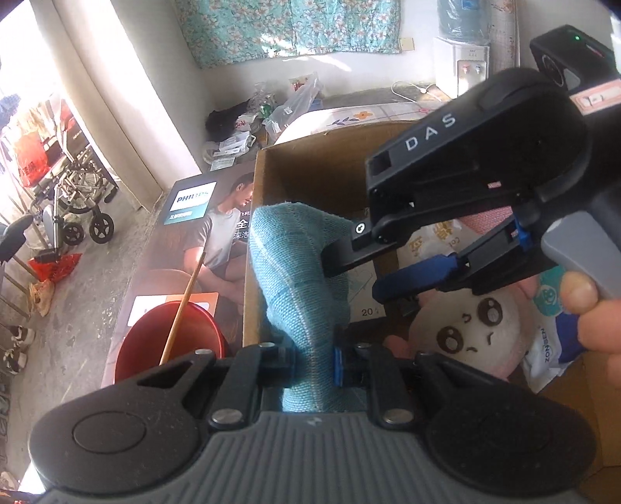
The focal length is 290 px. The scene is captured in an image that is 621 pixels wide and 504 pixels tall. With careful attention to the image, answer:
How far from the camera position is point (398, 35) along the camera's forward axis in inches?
49.80

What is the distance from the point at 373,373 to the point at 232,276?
1.180 ft

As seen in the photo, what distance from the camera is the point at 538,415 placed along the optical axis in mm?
49

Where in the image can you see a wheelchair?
(74, 202)

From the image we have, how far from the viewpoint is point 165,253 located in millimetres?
481

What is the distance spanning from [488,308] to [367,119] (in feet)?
1.498

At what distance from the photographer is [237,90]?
1545 mm

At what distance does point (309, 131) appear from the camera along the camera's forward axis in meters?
0.533

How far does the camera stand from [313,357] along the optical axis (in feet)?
0.397

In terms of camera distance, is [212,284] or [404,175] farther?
[212,284]

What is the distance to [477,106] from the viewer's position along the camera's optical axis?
0.241 ft

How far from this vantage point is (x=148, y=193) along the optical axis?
1353 millimetres

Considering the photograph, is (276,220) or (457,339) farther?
(457,339)

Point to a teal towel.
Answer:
(287,268)

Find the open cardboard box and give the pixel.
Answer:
[311, 175]

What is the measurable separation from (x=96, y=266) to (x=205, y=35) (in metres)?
1.450

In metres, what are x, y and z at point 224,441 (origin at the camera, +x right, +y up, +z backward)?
(-0.019, -0.037, -0.051)

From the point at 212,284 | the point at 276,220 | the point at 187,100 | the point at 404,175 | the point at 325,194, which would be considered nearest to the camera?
the point at 404,175

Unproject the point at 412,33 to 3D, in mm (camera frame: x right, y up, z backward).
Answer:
(595, 1403, -1251)

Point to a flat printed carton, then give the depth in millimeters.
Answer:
[186, 233], 497 millimeters

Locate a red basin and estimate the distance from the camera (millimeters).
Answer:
(145,342), 311 millimeters

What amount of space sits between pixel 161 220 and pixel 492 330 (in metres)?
0.596
